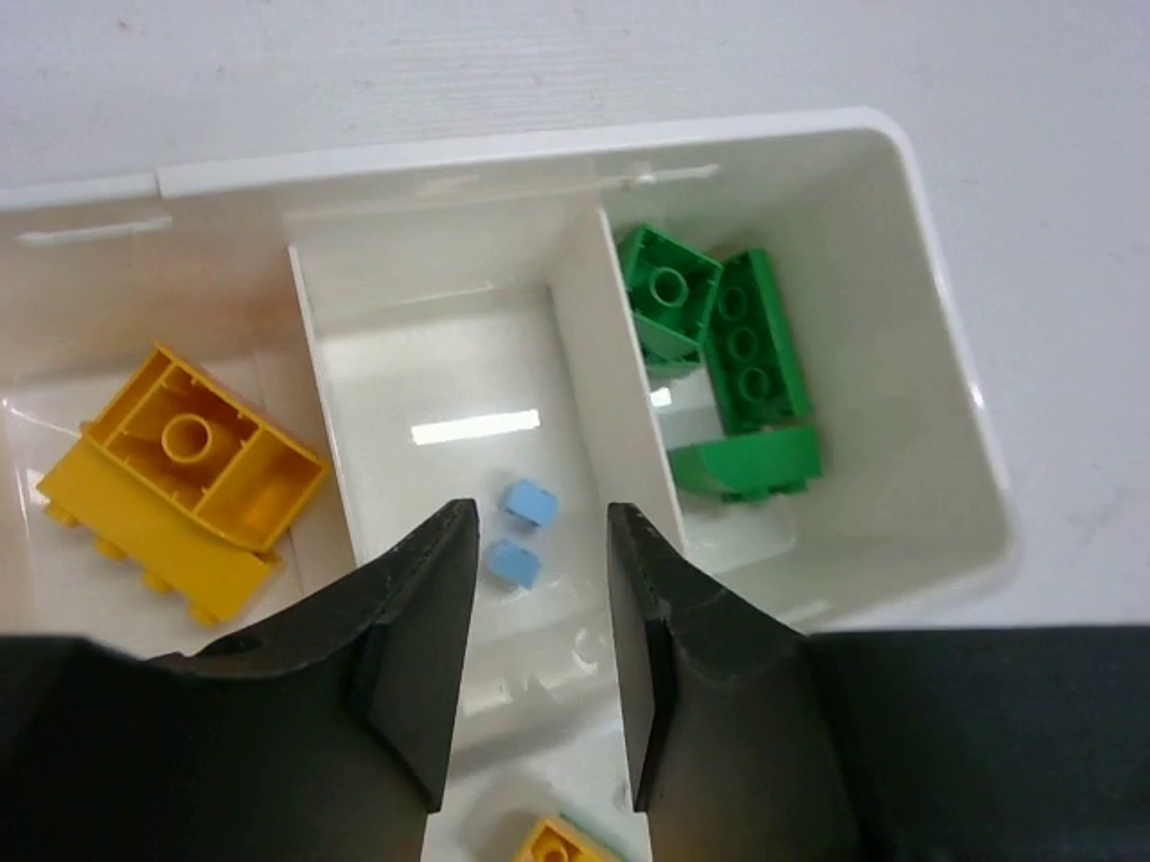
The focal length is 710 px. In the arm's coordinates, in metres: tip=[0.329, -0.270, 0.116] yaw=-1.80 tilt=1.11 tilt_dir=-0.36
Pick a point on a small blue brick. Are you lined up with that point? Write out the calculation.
Small blue brick: pixel (525, 498)
Spot straight below the gripper: (494, 541)
Gap right in the picture ~ 0.010 m
Gap up in the picture ~ 0.014 m
Picture right, in the arm's axes = (cos(yaw), sin(yaw)) = (cos(-1.80), sin(-1.80)) = (-0.227, -0.974)
Picture up, in the arm's axes = (-sin(yaw), cos(yaw)) = (0.974, -0.227)
Move = gap right * picture right + gap up * picture up = 0.010 * (-0.227, -0.974) + 0.014 * (0.974, -0.227) = (0.011, -0.013) m
Target = tip + move = (0.329, -0.270) + (0.011, -0.013) = (0.340, -0.283) m
Distance to move = sqrt(0.011**2 + (-0.013)**2) = 0.017 m
Lined up (within 0.02 m)? 0.017 < 0.02, so yes
